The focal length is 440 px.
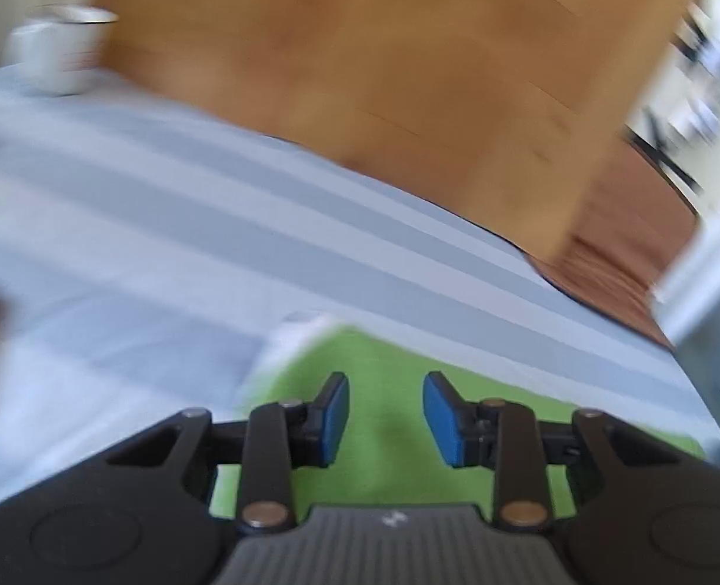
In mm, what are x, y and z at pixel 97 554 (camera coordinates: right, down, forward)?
(-39, 38, 47)

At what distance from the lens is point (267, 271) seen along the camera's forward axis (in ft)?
0.999

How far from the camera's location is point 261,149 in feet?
1.530

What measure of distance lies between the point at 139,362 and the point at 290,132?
0.402 metres

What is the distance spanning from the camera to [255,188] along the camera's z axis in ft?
1.268

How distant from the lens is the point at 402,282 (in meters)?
0.378

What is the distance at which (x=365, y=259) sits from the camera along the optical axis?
0.378 meters

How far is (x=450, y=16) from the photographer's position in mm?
446

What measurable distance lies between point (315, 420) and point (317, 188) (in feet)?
1.230

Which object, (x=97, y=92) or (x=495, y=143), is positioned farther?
(x=495, y=143)

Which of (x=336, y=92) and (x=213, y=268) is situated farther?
(x=336, y=92)

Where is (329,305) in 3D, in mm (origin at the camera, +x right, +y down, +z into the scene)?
(-21, 9, 309)

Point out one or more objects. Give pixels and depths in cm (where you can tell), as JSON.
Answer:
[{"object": "wooden cabinet", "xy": [383, 23], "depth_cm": 45.0}, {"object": "bright green small garment", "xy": [383, 471]}, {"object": "white mug", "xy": [63, 53], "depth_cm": 31.3}, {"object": "blue-and-grey striped cloth", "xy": [195, 205], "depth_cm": 32.3}]

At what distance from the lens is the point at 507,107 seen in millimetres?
525

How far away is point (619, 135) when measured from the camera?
547 millimetres

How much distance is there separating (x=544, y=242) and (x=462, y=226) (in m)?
0.146

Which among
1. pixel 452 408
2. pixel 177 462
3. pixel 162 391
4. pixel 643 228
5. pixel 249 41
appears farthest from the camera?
pixel 643 228

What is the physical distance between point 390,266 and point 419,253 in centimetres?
6.3
